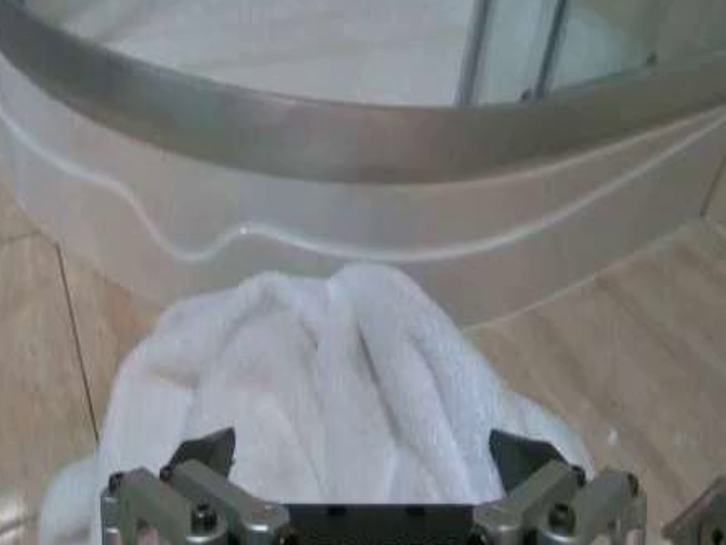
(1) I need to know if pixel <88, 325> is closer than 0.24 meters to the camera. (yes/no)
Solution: No
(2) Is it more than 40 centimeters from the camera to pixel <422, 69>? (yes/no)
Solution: Yes
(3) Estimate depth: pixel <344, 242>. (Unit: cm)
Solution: 52.3 centimeters from the camera.
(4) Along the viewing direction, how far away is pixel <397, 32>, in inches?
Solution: Approximately 31.3 inches.
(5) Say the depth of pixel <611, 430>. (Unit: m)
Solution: I'd say 0.546 meters.
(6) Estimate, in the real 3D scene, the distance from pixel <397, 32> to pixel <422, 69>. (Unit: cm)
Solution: Close to 8.5 centimeters.
